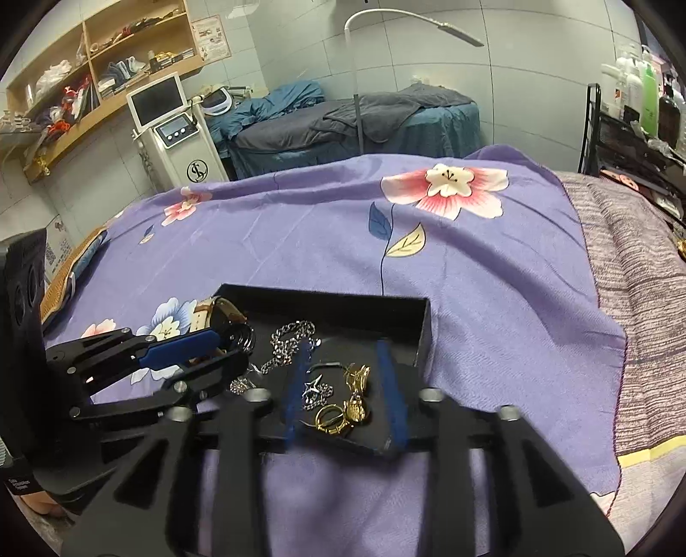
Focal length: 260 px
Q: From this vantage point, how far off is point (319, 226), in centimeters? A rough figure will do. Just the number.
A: 34
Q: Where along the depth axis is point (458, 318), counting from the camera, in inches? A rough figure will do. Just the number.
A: 7
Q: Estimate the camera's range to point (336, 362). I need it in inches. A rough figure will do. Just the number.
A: 8
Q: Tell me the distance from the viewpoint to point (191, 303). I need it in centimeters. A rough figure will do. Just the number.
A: 31
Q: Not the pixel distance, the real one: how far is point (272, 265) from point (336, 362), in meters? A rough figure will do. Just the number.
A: 0.17
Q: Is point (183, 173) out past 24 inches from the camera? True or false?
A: True.
